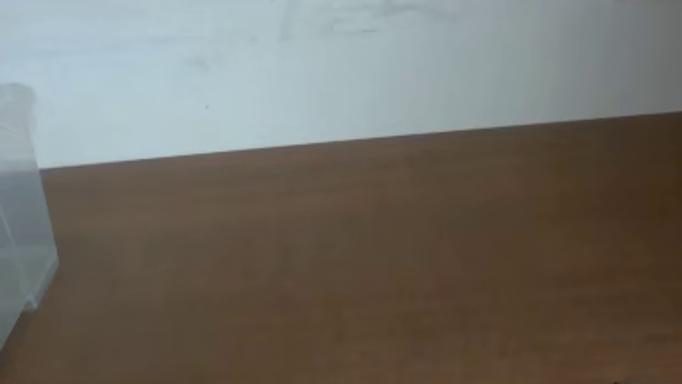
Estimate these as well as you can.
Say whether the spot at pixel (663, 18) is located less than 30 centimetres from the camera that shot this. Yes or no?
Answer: No
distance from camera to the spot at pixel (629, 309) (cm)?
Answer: 37.0
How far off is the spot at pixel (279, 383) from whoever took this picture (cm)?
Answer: 32.6
